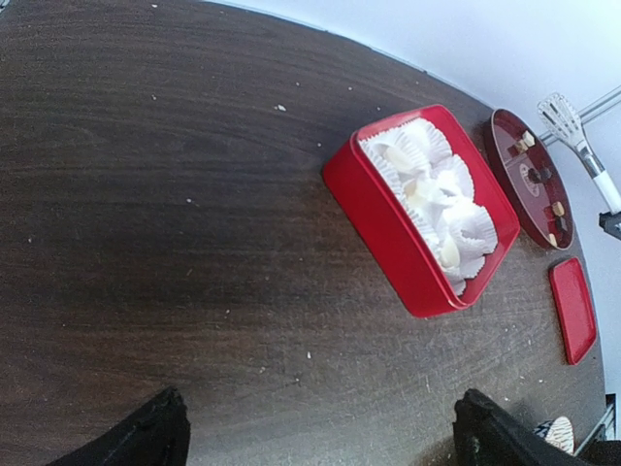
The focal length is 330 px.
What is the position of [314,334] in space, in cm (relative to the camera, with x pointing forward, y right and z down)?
(25.3, -0.3, 7.2)

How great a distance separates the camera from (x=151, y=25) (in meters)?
0.274

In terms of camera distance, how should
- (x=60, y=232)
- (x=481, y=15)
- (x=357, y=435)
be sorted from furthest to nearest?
1. (x=481, y=15)
2. (x=357, y=435)
3. (x=60, y=232)

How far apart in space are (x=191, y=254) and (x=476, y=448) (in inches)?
8.41

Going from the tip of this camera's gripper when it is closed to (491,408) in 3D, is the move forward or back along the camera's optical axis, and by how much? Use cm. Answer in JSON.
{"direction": "back", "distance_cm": 1.8}

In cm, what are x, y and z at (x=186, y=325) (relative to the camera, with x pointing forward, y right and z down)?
(21.1, -9.2, 5.8)

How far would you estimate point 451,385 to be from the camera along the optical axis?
29.9 centimetres

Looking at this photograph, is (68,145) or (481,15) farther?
(481,15)

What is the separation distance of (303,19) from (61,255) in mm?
426

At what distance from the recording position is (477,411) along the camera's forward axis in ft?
0.255

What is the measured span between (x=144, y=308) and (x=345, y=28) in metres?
0.462

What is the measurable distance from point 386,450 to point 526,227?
0.413 metres

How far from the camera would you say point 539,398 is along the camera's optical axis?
1.207 feet

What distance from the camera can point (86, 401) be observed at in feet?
0.529

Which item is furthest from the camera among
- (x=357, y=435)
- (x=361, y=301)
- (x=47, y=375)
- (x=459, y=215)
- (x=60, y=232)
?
(x=459, y=215)

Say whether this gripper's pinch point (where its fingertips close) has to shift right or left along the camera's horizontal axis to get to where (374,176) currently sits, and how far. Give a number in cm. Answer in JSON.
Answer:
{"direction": "right", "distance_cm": 4.4}

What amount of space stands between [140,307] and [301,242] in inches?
5.46

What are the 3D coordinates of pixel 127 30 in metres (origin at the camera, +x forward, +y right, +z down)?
(0.258, -0.205, -0.227)

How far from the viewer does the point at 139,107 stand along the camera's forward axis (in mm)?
242

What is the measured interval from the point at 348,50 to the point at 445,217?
27.0 centimetres

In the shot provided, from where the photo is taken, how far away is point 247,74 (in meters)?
0.309

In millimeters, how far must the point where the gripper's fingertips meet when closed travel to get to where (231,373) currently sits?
142

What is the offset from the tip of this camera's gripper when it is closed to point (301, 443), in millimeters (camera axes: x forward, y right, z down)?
(124, -14, 99)

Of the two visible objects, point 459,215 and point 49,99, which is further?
point 459,215

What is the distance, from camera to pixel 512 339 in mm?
370

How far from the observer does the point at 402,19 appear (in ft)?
1.352
